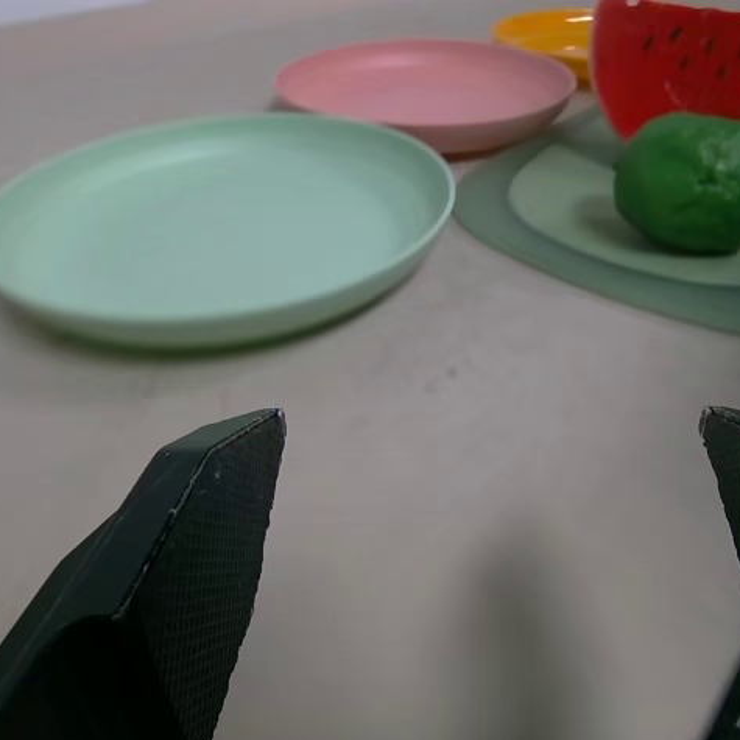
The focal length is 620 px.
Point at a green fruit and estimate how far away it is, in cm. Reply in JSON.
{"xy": [703, 183], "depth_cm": 22.7}
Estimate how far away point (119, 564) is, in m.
0.061
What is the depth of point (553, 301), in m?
0.239
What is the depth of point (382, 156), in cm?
30.8
